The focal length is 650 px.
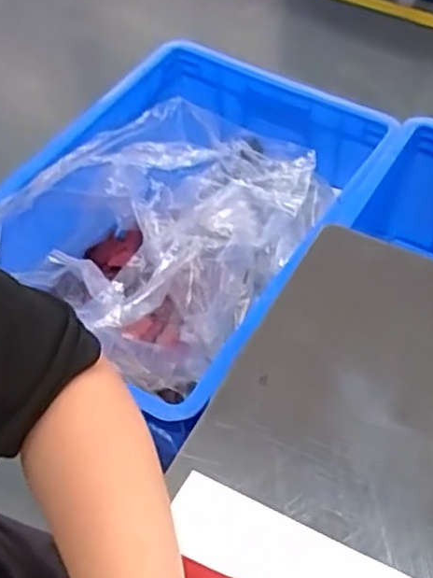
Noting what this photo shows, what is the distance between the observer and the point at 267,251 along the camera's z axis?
2.633 ft

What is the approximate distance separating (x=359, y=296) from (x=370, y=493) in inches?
5.91

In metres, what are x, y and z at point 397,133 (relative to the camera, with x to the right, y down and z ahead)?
(0.235, -0.195, 0.873)

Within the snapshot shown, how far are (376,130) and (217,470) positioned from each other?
650 mm

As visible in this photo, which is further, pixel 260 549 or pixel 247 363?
pixel 247 363

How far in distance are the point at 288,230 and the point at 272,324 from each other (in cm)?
37.0

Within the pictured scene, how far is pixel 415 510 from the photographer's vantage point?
355mm

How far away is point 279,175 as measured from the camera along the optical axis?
85.6cm

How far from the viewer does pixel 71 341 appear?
357 mm

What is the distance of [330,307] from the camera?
1.496 feet

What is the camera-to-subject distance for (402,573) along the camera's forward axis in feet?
1.08

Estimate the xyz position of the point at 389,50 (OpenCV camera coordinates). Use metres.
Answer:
(0.619, -0.821, 2.447)

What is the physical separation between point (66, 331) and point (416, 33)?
2.38 metres

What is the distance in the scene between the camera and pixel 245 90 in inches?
39.31

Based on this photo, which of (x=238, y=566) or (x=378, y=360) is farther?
(x=378, y=360)

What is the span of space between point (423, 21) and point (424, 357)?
2256mm

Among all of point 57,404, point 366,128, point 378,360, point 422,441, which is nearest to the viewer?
point 57,404

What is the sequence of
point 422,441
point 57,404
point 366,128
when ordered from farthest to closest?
point 366,128, point 422,441, point 57,404

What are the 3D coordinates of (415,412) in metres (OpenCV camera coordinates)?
(0.126, 0.077, 0.397)

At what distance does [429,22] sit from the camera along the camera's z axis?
7.833 ft

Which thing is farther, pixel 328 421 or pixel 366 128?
pixel 366 128

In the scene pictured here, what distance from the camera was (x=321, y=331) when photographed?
1.449ft

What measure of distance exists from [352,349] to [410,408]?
57 mm
